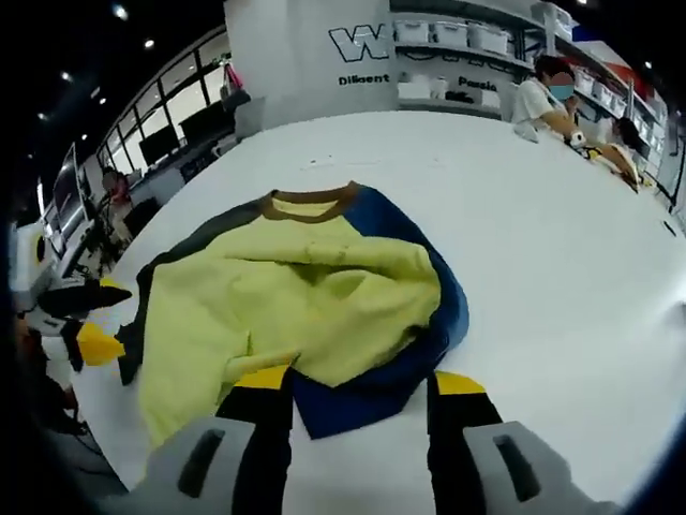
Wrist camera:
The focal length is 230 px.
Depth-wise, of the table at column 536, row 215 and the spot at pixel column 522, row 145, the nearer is the table at column 536, row 215.
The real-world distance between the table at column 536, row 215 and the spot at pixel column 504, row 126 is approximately 686 mm.
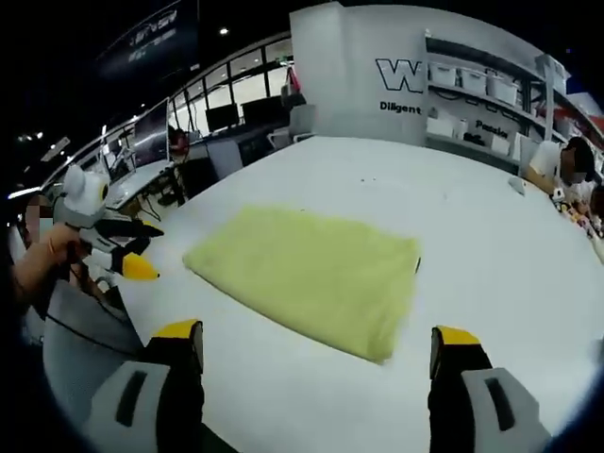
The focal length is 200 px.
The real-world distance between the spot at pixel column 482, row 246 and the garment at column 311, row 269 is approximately 323 mm.
